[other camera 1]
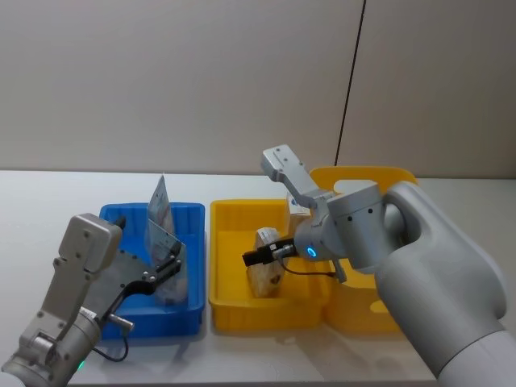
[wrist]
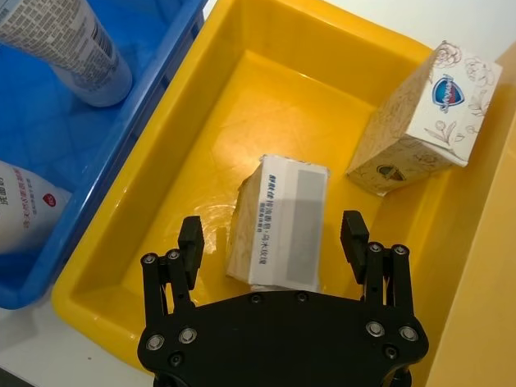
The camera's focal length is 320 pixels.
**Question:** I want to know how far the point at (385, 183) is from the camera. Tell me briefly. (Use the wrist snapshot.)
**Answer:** Approximately 22.3 cm.

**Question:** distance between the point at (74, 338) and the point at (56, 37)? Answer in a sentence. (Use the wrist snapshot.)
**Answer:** I'd say 20.4 cm.

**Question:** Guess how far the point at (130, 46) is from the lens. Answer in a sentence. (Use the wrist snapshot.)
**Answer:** I'd estimate 27.0 cm.

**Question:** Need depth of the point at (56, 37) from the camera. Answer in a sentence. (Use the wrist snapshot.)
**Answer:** The camera is 17.5 cm from the point at (56, 37).

